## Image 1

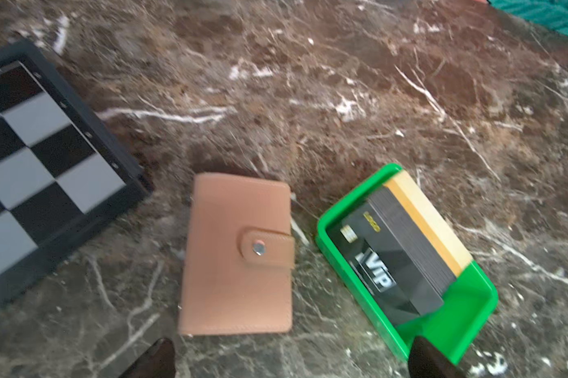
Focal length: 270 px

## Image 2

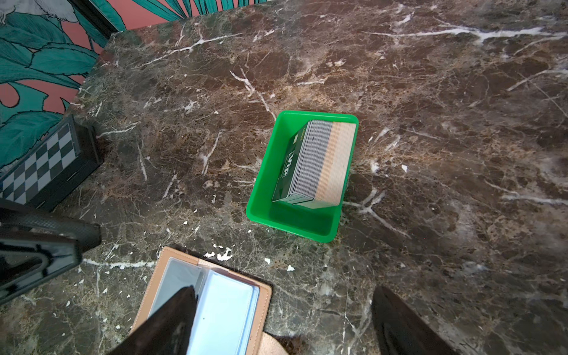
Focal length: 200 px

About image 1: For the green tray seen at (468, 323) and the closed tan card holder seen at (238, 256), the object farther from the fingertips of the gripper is the green tray.
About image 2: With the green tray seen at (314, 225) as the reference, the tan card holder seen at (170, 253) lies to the left in the picture.
